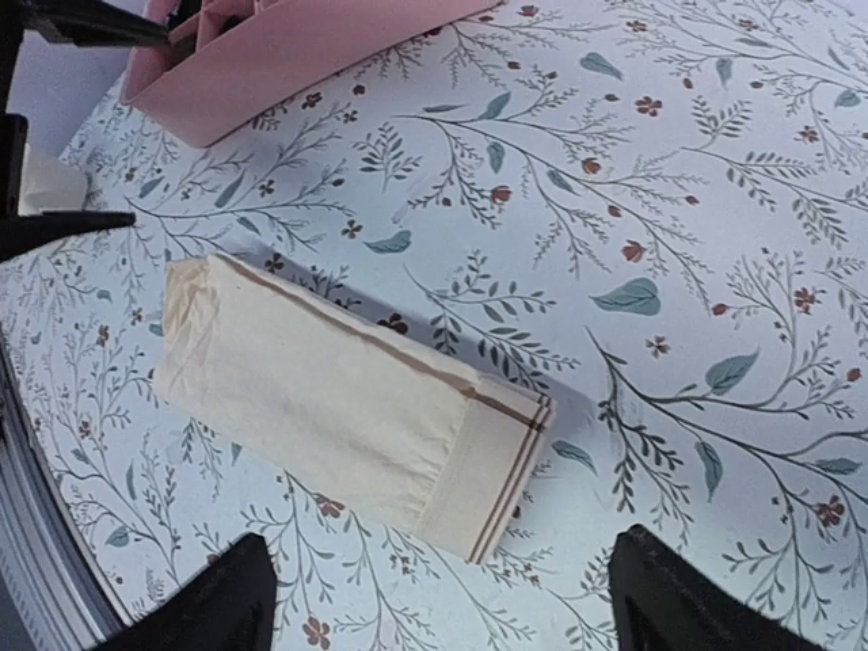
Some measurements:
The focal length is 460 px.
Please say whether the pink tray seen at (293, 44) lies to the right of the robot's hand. No
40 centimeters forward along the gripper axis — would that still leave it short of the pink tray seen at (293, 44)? No
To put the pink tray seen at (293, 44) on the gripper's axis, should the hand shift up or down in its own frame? Up
